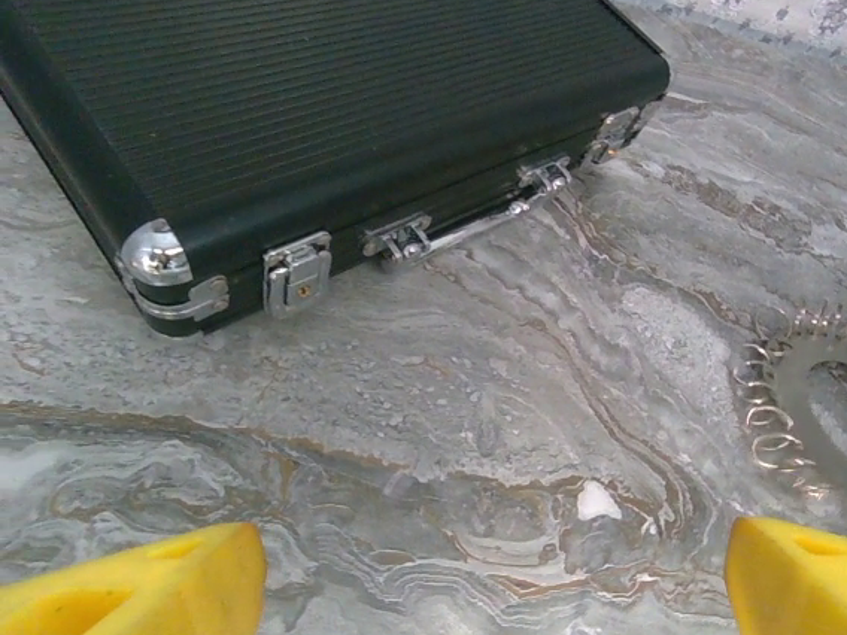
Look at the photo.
**Please say distance from gripper finger tip until the black case at <249, 134>. Tell me briefly.**
Close to 180 millimeters.

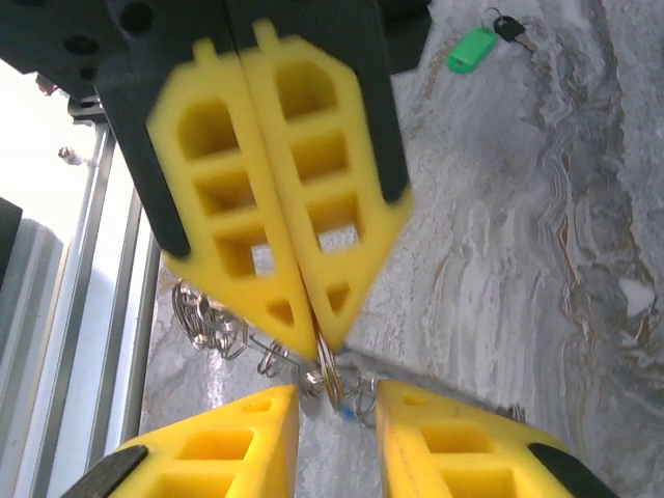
**Please say distance from gripper finger tip until the green-tagged key at <473, 47>. Tell me briefly.**
Close to 301 millimeters.

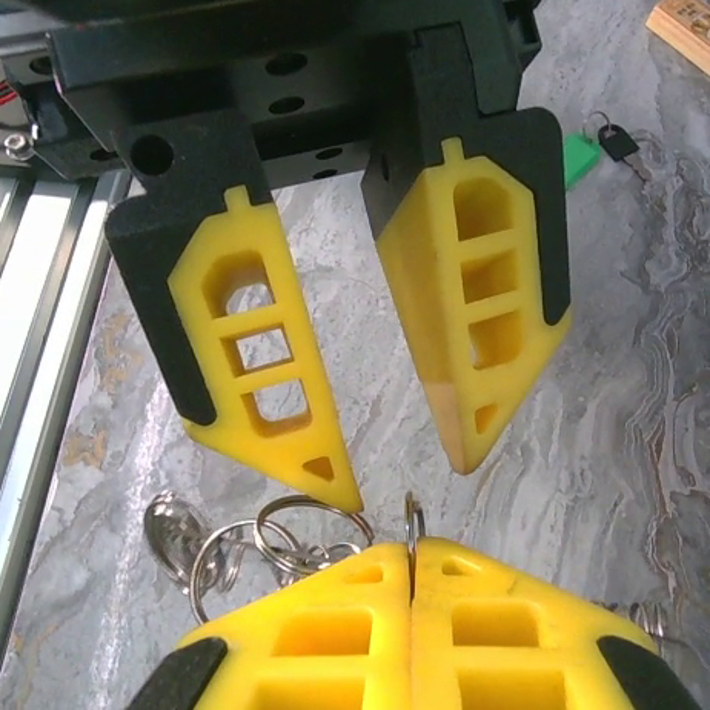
**Please say distance from gripper finger tip until the small wooden block at <684, 20>. Tell me briefly.**
Close to 393 millimeters.

